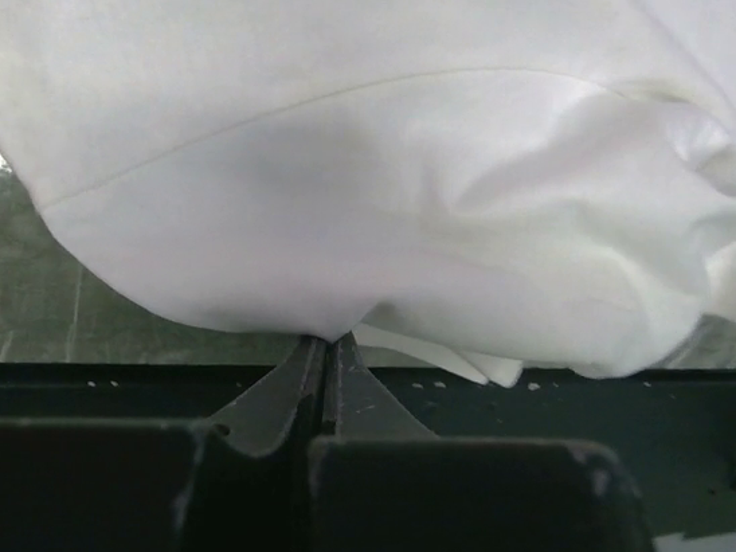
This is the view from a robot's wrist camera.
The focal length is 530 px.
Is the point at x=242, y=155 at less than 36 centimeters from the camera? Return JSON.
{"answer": true}
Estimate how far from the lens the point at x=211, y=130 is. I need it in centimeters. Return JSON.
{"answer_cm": 14.6}
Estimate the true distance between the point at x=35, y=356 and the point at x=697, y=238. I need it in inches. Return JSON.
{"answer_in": 8.9}
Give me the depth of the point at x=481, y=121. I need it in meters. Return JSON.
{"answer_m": 0.174}
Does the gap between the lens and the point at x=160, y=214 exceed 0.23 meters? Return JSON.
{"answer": false}
